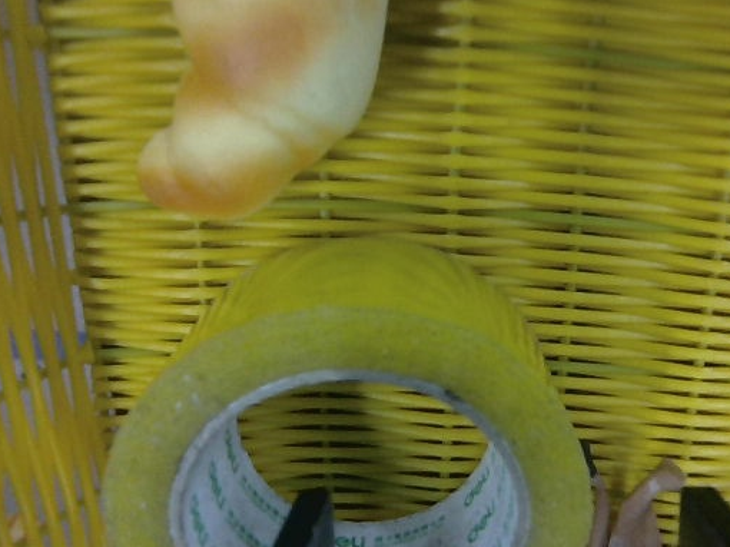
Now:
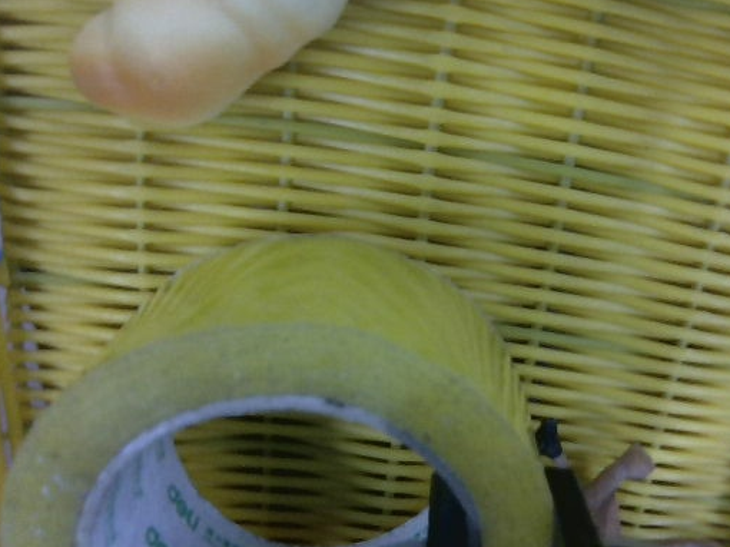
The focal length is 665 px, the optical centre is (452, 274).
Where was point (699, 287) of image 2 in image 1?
[709, 310]
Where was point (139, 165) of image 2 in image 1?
[199, 250]
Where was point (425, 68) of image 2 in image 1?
[441, 144]
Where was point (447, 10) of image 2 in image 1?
[455, 94]
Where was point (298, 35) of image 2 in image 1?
[329, 138]
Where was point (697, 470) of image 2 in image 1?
[728, 477]
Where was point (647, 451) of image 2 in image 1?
[678, 464]
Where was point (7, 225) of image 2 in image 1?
[88, 310]
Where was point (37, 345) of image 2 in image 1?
[122, 413]
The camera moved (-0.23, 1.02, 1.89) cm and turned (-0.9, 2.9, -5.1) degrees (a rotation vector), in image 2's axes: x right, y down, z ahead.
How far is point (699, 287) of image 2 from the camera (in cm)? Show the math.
In image 1: (709, 310)
Lens distortion: small
Corrected for the turn = (709, 310) rotated by (0.9, -2.9, 5.1) degrees = (667, 320)
Disparity in y = 320 − 287 = 33 px
Pixels from centre = 320 − 274 = 46 px
Depth = (focal length × move down − pixels from centre × move ahead) ÷ disparity = (665 × 1.02 − 46 × 1.89) ÷ 33 = (678.3 − 86.94) ÷ 33 = 591.36 ÷ 33 = 17.9 cm
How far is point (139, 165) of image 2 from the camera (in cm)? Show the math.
In image 1: (199, 250)
Lens distortion: small
Corrected for the turn = (199, 250) rotated by (0.9, -2.9, 5.1) degrees = (163, 215)
Disparity in y = 215 − 165 = 50 px
Pixels from centre = 215 − 274 = -59 px
Depth = (focal length × move down − pixels from centre × move ahead) ÷ disparity = (665 × 1.02 − (-59) × 1.89) ÷ 50 = (678.3 − (-111.51)) ÷ 50 = 789.81 ÷ 50 = 15.8 cm
